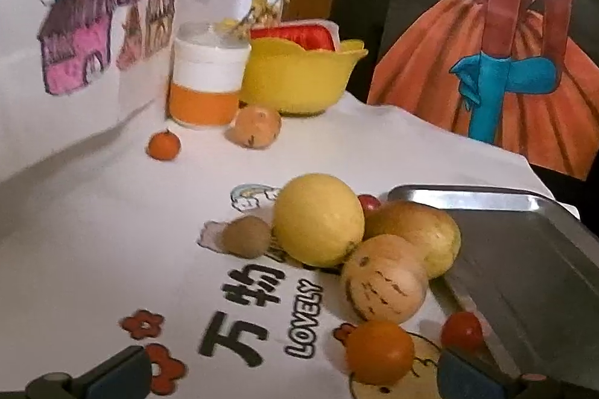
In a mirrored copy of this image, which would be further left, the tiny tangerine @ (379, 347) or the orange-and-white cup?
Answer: The tiny tangerine.
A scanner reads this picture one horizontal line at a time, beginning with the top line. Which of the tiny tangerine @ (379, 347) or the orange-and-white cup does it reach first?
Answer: The orange-and-white cup.
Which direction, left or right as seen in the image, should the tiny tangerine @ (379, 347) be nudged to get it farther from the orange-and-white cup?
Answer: Right.
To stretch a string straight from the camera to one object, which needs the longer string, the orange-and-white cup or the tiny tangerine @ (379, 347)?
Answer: The orange-and-white cup.
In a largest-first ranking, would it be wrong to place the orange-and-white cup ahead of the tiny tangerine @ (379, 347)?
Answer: No.
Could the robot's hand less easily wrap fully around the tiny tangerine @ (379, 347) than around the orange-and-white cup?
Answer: No.
